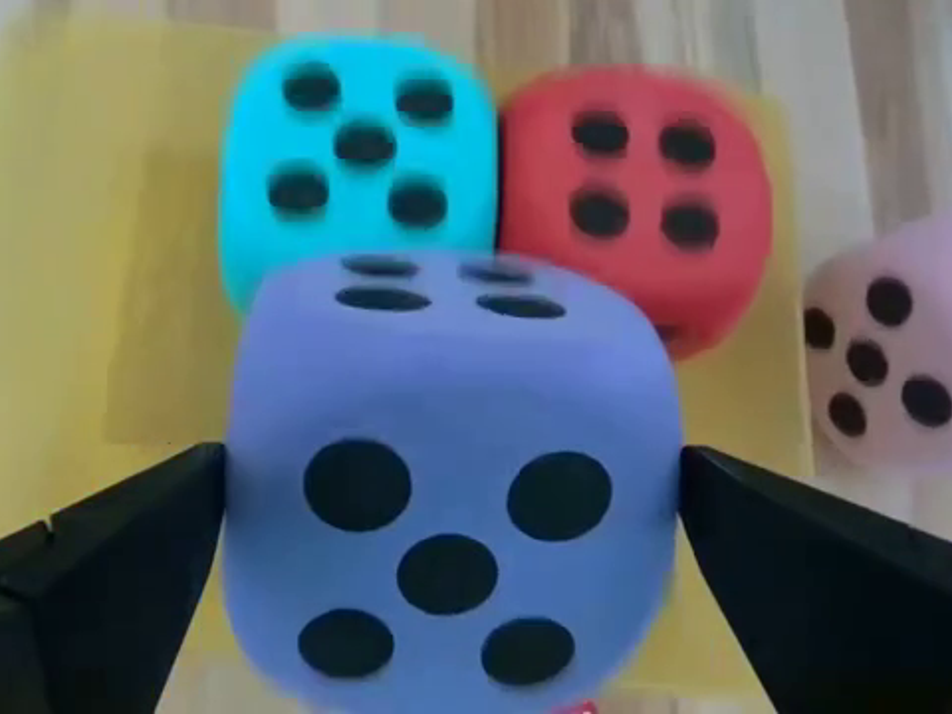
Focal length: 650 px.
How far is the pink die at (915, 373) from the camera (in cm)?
20.4
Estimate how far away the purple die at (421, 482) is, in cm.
10.3
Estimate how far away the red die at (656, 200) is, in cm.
19.0
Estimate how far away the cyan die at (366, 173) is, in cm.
18.4
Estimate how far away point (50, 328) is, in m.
0.247
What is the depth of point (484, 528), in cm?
10.1
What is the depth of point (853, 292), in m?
0.210
